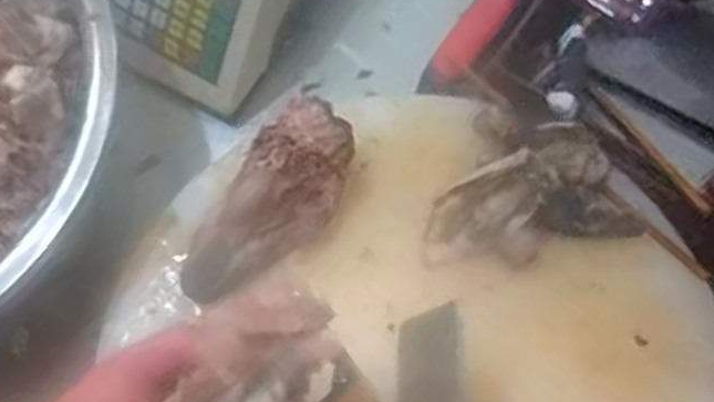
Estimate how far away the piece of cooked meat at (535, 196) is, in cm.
52.8
